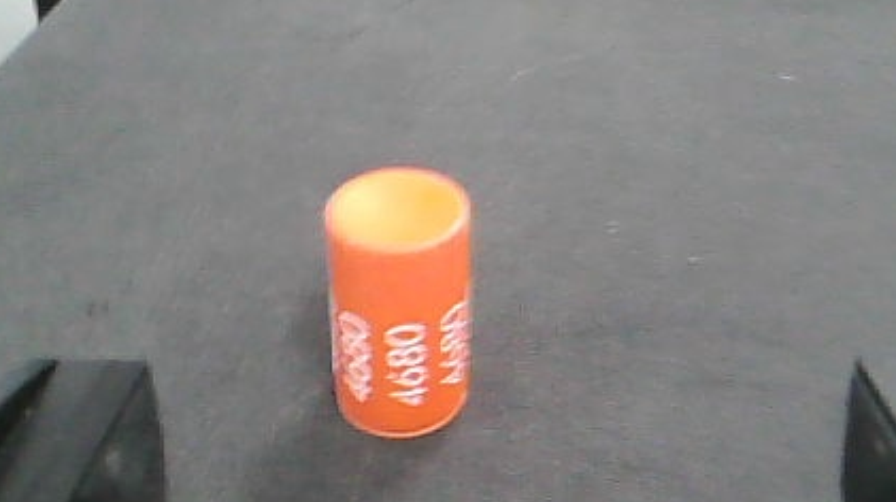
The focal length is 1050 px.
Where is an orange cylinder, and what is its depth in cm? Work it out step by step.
Pixel: (396, 222)
Endpoints: (399, 169), (399, 437)
Apparent span = 437 − 169 = 268 px
Real span ≈ 9.0 cm
Distance = focal length × real span / apparent span = 1050 × 9.0 / 268 = 35.3 cm
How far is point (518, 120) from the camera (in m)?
0.54
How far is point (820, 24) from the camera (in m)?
0.65
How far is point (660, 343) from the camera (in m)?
0.41
